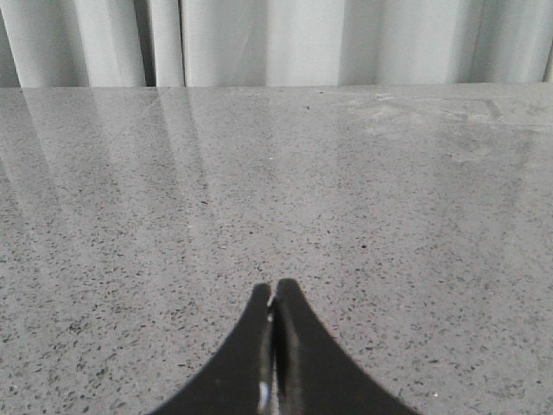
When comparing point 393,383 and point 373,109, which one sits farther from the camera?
point 373,109

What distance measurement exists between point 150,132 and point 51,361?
311 mm

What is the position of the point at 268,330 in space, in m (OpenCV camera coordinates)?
(-0.001, 0.027, 0.087)

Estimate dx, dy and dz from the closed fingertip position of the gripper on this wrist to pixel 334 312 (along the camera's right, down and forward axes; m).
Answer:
(0.028, 0.027, 0.102)

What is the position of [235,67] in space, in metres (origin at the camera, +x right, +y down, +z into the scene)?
(-0.057, -0.195, 0.637)

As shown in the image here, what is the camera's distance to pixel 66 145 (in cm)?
43.9

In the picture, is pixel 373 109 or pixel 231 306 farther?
pixel 373 109

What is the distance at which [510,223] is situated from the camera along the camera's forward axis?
0.949ft

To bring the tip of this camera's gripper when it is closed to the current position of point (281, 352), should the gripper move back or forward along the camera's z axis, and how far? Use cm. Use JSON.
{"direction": "back", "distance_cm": 2.3}

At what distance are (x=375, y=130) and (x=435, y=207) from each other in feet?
0.557

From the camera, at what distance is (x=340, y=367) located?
0.240ft

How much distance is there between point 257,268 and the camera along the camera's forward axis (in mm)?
252

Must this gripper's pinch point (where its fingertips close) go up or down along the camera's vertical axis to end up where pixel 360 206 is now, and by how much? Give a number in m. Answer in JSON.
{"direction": "up", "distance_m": 0.025}

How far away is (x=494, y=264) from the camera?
0.252 m

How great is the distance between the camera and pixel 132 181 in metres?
0.359

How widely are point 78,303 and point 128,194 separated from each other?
0.126 m

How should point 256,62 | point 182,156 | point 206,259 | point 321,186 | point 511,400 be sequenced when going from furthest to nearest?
point 256,62
point 182,156
point 321,186
point 206,259
point 511,400

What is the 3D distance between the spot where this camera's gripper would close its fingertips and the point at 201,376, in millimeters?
48

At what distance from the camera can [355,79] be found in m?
0.639

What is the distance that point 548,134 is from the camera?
43.5 centimetres

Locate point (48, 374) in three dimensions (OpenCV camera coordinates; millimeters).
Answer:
(-99, 78, 190)

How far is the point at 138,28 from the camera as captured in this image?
62.7 cm

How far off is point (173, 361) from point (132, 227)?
126mm

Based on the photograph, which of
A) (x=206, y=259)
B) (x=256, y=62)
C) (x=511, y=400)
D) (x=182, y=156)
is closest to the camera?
(x=511, y=400)

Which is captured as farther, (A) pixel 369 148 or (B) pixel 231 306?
(A) pixel 369 148

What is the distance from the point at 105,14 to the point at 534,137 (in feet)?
1.827

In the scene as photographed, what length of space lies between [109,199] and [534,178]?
341mm
